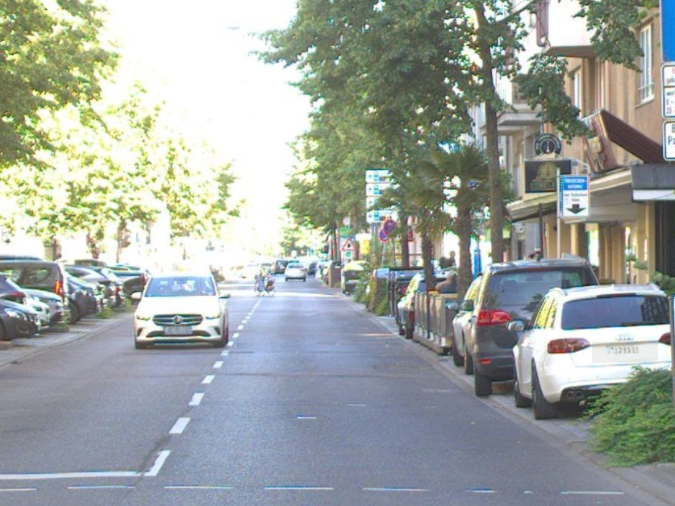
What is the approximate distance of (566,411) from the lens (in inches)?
1163

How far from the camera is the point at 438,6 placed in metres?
46.5

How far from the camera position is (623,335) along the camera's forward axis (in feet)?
94.5

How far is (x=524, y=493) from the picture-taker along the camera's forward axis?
67.1 ft

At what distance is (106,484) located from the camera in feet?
67.6

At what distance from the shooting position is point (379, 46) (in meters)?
46.4

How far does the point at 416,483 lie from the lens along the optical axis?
2109 centimetres

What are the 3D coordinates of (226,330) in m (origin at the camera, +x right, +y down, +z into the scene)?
(-2.23, 1.56, 55.70)

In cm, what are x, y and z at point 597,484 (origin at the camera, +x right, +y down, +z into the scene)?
(202, 179, 2143)

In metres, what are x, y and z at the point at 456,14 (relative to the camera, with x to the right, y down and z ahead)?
(1.97, -3.92, 45.69)

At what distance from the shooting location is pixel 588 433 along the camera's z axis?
27810 mm

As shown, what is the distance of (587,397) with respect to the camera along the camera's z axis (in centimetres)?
2897
